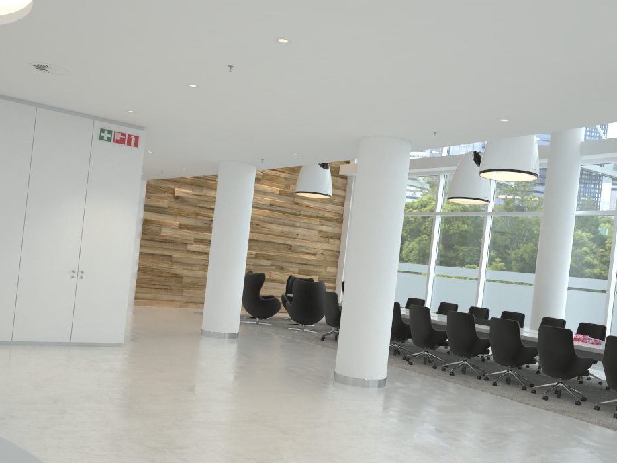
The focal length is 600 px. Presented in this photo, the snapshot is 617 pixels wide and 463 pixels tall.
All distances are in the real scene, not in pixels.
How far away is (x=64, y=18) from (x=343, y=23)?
7.20 ft

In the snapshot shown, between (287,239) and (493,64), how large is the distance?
12.7m

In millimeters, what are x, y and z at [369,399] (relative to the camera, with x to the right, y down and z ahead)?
(683, 1875, 6538)

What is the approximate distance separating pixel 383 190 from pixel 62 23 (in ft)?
13.0

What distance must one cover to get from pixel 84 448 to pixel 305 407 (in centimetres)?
239

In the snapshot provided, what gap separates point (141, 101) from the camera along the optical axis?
7084mm

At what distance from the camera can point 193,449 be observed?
13.8ft

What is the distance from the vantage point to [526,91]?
5.17m

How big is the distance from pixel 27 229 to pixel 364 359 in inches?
180

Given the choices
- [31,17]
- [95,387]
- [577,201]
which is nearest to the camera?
[31,17]

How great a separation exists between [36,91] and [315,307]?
7.08m

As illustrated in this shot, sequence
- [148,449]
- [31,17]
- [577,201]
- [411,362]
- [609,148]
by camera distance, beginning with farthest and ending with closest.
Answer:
[577,201], [609,148], [411,362], [31,17], [148,449]

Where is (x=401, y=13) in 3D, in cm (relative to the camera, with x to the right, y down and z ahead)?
(60, -141, 397)

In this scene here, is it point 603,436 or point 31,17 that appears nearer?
point 31,17

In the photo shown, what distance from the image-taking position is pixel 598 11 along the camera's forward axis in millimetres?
3617

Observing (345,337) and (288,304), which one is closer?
(345,337)

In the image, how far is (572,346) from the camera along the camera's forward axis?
747cm

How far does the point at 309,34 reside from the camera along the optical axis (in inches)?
177

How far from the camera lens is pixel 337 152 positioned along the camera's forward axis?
28.7ft

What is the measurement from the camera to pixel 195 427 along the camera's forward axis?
4.76 metres

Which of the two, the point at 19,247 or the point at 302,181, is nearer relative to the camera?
the point at 19,247

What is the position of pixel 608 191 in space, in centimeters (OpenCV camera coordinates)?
(621, -82, 1229)

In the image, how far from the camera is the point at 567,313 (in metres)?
12.6
